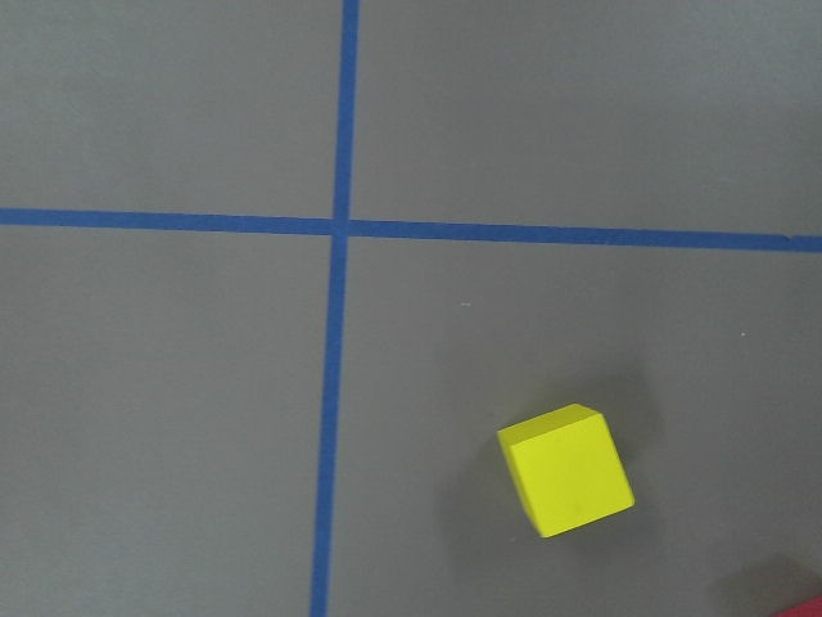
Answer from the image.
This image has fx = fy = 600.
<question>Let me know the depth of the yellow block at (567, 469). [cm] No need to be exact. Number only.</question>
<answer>30</answer>
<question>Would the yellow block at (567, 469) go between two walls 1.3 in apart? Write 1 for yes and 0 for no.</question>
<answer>0</answer>
